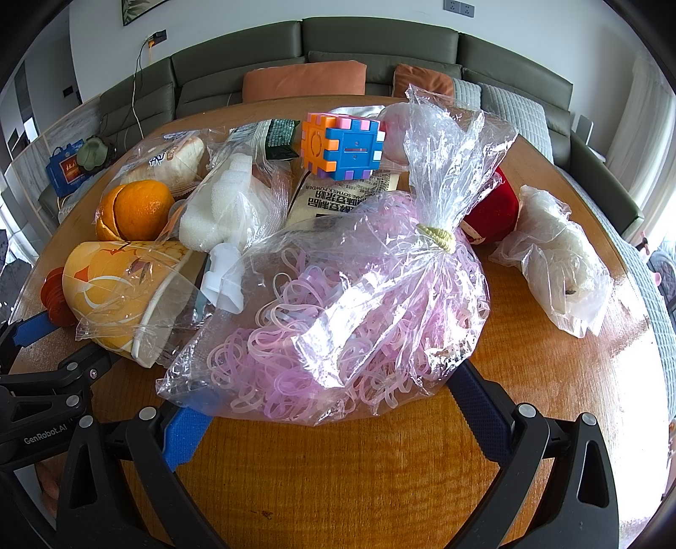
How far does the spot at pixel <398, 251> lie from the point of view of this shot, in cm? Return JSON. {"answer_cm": 8.2}
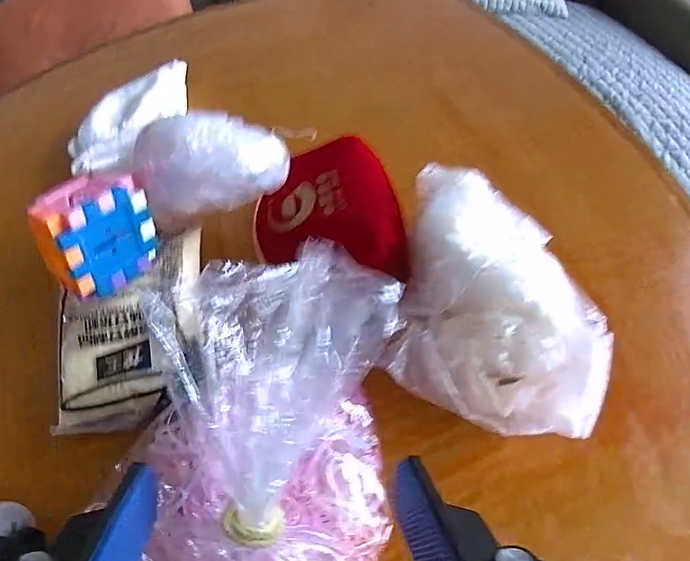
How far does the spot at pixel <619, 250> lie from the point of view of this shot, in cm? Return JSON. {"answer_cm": 20.9}
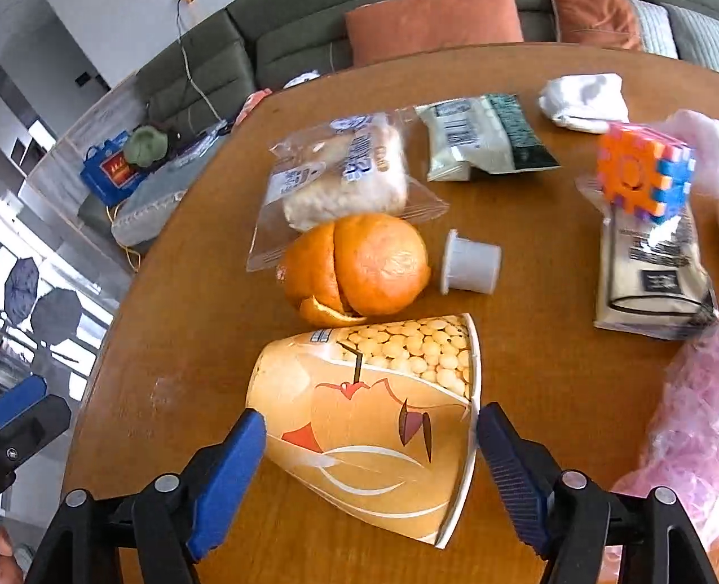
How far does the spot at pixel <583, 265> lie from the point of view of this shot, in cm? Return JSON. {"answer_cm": 14.5}
